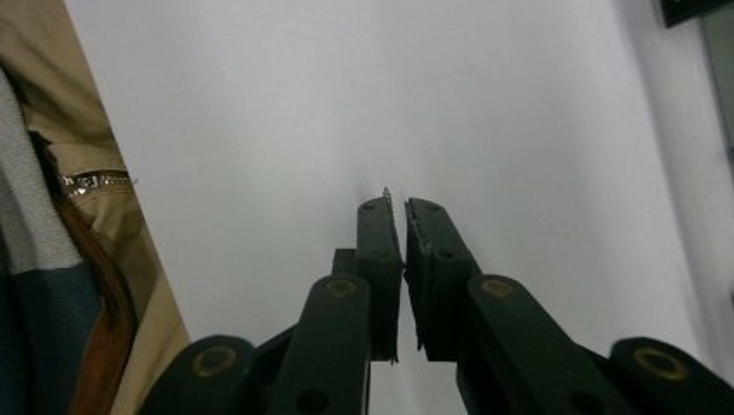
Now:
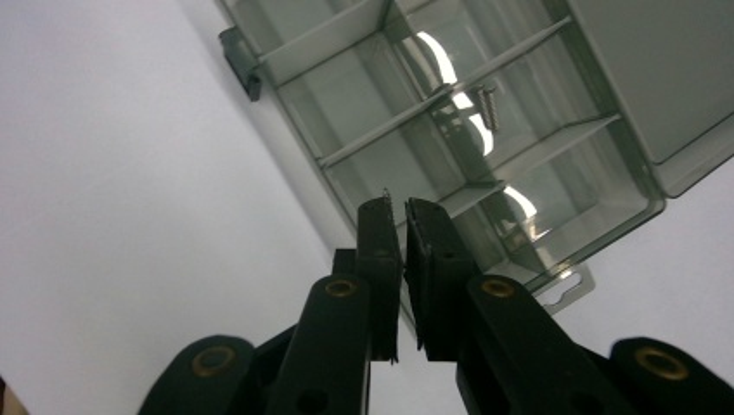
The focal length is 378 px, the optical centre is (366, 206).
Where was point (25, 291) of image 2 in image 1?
[251, 232]
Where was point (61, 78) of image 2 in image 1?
out of view
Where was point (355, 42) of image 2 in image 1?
out of view
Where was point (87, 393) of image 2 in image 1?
hidden
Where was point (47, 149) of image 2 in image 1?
[335, 34]
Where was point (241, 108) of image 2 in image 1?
[631, 36]
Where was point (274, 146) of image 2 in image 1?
[662, 106]
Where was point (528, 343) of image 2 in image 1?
on the gripper
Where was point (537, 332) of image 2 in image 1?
on the gripper
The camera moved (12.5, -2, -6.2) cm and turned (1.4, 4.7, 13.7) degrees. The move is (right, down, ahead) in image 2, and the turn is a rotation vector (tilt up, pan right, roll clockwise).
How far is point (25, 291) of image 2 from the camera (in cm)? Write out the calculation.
In image 1: (251, 232)
Lens distortion: small
Without the rotation = (251, 232) rotated by (-1.4, -4.7, -13.7) degrees = (227, 273)
Shift in x = 227 - 25 = 202 px
Pixels from centre = 227 - 366 = -139 px
Depth = (focal length × move right - pixels from centre × move ahead) / shift = (378 × 12.5 - (-139) × (-6.2)) / 202 = (4725 - 861.8) / 202 = 3863.2 / 202 = 19.1 cm
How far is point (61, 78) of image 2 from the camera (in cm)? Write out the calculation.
In image 1: out of view, so can't triangulate
Depth by eye ≈ 18.4 cm
